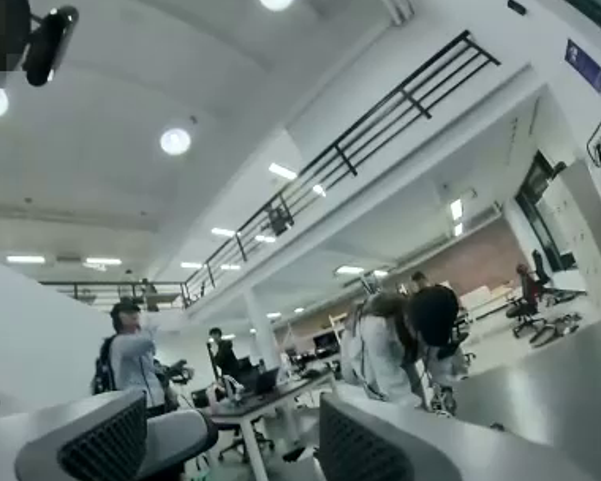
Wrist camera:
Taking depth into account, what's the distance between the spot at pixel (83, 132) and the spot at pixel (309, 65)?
approx. 441 centimetres
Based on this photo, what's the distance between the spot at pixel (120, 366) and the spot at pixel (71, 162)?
approx. 505 centimetres
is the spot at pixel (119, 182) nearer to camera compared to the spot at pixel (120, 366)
no
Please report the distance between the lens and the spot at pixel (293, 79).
approx. 427 centimetres
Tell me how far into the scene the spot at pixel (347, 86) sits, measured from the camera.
approx. 390 centimetres
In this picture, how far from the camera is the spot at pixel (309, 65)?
approx. 410 centimetres
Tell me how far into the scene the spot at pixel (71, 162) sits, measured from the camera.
approx. 348 centimetres
